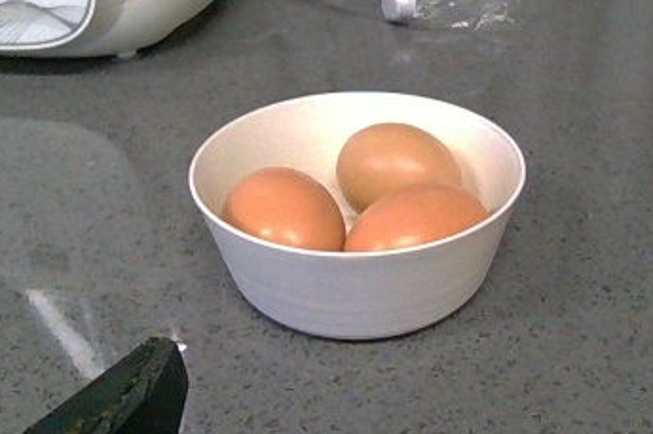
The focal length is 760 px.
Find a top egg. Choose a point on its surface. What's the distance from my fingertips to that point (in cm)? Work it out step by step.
Where the fingertips would meet: at (477, 362), depth ≈ 10.0 cm
Top egg: at (391, 156), depth ≈ 28.5 cm
Ahead = object depth − fingertip depth = 28.5 − 10.0 = 18.5 cm
Right of the fingertips ≈ -1.8 cm
Down from the fingertips ≈ -3.6 cm
Distance = √(ahead² + right² + down²) = √(18.5² + (-1.8)² + (-3.6)²) = 18.9 cm
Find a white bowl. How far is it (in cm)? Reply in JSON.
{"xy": [388, 292], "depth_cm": 23.3}
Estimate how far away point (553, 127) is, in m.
0.403
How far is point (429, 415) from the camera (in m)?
0.227
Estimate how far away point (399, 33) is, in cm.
53.0
